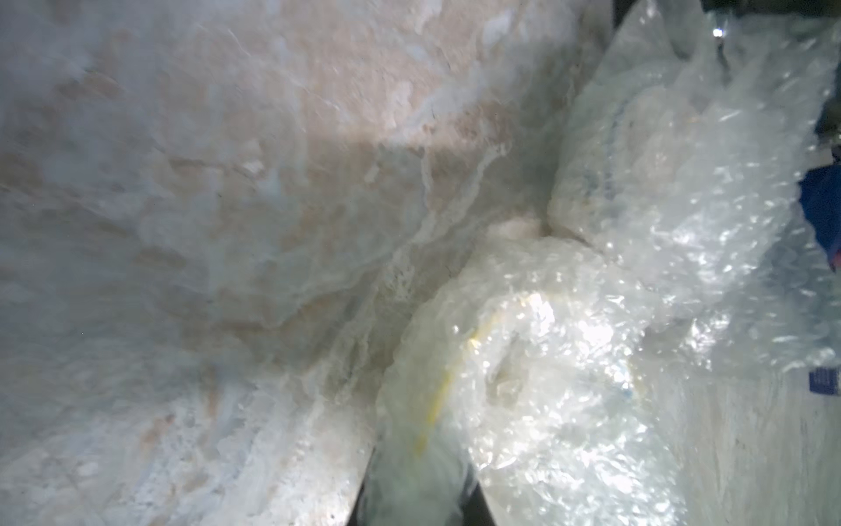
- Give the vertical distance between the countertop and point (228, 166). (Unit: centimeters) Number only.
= 0.0
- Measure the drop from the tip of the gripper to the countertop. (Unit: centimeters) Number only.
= 5.7
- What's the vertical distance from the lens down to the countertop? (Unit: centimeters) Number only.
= 14.9
